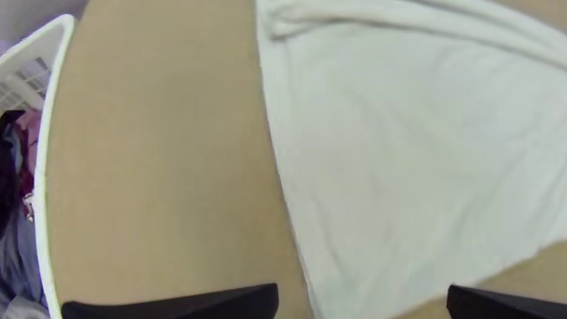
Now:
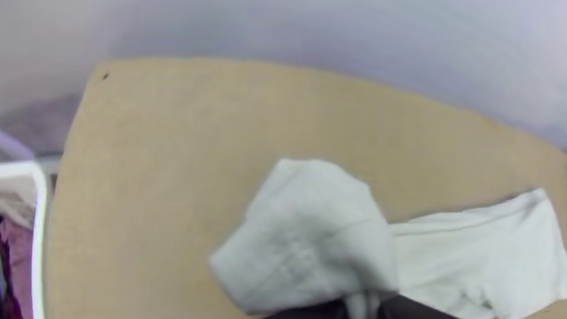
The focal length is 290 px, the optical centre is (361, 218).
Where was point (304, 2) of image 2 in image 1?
out of view
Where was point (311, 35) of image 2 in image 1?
out of view
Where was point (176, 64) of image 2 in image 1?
out of view
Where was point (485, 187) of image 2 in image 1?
out of view
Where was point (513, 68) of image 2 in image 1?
out of view
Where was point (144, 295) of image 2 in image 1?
[153, 51]
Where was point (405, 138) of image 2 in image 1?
out of view
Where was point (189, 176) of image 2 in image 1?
out of view
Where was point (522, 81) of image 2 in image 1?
out of view
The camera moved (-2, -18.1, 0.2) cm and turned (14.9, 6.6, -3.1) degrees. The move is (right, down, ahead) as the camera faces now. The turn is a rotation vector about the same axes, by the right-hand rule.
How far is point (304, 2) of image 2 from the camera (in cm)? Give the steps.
In image 1: out of view, so can't triangulate
Estimated depth ~ 29.0 cm
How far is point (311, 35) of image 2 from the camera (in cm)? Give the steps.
In image 1: out of view, so can't triangulate
Estimated depth ~ 34.8 cm
